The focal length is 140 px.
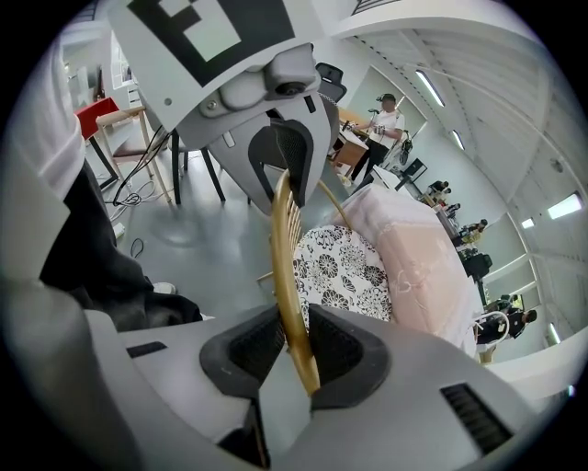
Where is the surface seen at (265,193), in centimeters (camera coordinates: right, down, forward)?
(-2.9, -4.0, 12.8)

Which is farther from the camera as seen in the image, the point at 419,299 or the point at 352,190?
the point at 352,190

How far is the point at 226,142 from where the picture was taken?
0.08 meters

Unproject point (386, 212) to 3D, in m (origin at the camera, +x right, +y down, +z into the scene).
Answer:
(0.281, -0.074, 0.384)

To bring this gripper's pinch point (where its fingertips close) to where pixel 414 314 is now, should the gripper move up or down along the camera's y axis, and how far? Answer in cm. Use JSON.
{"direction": "down", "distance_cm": 15.0}

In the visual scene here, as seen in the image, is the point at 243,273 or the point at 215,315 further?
the point at 243,273

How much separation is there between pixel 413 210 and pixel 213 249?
108.2 cm

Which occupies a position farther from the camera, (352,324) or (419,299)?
(419,299)

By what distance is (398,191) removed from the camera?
1.09 meters

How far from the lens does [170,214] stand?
76.7 cm

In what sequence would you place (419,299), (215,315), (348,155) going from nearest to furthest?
(419,299) < (215,315) < (348,155)

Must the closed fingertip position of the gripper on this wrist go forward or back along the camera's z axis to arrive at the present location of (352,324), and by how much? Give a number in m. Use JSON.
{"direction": "back", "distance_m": 0.037}

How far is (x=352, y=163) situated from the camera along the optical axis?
192.8cm

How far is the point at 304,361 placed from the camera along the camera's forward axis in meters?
0.10

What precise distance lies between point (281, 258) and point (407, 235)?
0.42 meters

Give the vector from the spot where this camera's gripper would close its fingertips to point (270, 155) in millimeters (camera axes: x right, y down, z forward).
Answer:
(-126, -474, 561)

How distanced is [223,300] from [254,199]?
75.6cm

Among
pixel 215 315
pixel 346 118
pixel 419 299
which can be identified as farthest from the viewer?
pixel 346 118

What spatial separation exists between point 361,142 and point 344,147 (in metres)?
0.37

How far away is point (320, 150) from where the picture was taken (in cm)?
11.8

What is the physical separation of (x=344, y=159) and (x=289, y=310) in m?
2.26

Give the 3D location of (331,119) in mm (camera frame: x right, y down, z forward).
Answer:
(139, -457, 441)

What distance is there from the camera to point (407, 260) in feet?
1.01

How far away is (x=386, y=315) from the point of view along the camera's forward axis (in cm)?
33.1

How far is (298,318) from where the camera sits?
0.10m

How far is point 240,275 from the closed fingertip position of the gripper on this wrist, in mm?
762

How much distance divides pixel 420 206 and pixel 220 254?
1.16 m
